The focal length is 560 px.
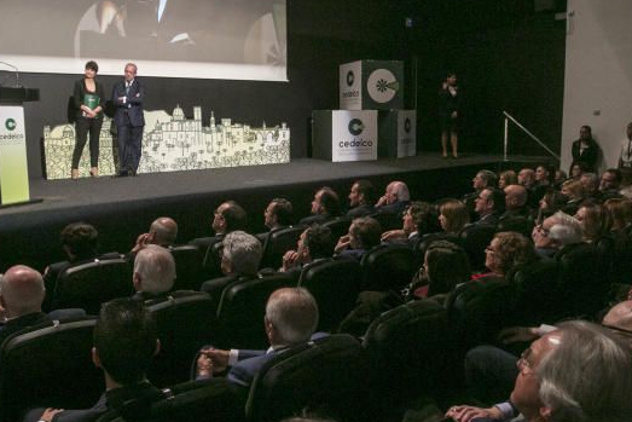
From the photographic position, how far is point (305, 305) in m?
1.69

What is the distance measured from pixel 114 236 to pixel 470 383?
3111 millimetres

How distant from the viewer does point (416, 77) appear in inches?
436

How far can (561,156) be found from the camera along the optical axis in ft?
30.9

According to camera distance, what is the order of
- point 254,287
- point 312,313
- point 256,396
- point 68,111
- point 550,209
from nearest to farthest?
point 256,396 < point 312,313 < point 254,287 < point 550,209 < point 68,111

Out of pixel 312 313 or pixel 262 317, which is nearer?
pixel 312 313

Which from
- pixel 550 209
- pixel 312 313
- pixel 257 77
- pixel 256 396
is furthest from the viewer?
pixel 257 77

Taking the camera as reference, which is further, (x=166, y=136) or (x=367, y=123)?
(x=367, y=123)

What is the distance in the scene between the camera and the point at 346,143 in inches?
335

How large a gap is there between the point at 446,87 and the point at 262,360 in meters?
8.53

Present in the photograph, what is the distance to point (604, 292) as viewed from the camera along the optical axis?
3.08 metres

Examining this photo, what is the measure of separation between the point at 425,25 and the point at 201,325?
10.3m

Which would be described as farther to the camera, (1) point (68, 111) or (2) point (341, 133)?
(2) point (341, 133)

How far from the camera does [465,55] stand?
1148 centimetres

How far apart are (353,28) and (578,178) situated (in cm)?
562

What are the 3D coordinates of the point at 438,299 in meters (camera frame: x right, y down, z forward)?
(0.47, 0.34, 2.27)

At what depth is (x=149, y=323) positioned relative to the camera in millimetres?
1289

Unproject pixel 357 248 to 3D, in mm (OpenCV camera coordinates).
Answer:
(217, 201, 3110)

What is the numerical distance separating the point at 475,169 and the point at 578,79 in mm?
2589

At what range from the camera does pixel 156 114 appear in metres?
7.08

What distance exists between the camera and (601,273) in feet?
9.67

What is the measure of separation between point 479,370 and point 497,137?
32.7 ft

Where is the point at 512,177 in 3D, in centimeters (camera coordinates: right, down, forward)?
(192, -34, 566)
